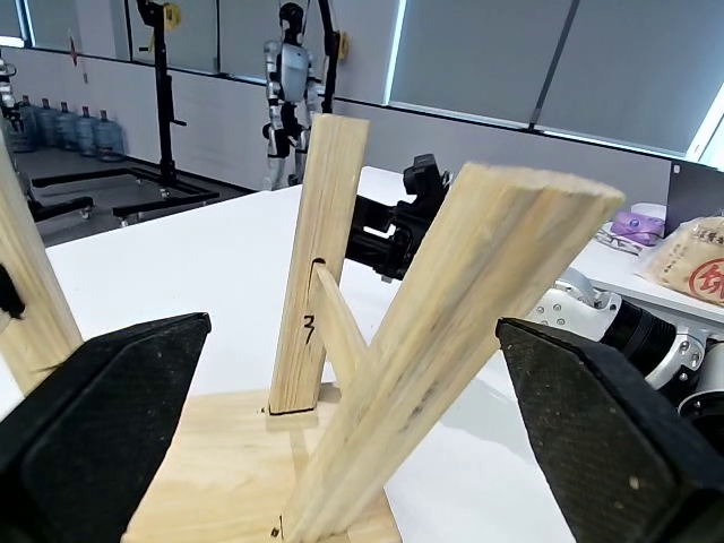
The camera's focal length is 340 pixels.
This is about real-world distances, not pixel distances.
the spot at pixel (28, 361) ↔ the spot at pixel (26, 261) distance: 2.1 in.
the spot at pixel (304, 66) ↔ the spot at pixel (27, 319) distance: 81.9 in.
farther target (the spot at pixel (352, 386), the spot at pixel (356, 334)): The spot at pixel (356, 334).
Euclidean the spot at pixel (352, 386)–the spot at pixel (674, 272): 33.6 in.
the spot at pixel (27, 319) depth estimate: 6.6 in.
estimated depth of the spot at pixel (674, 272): 27.6 in.
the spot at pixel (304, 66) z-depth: 72.2 in.
